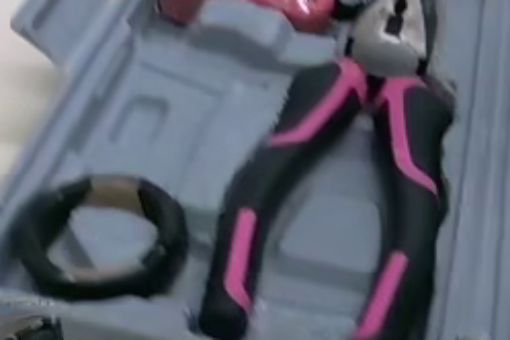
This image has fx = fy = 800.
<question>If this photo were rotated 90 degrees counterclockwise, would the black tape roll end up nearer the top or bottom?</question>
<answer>bottom</answer>
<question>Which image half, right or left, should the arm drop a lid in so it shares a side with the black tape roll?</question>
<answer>left</answer>
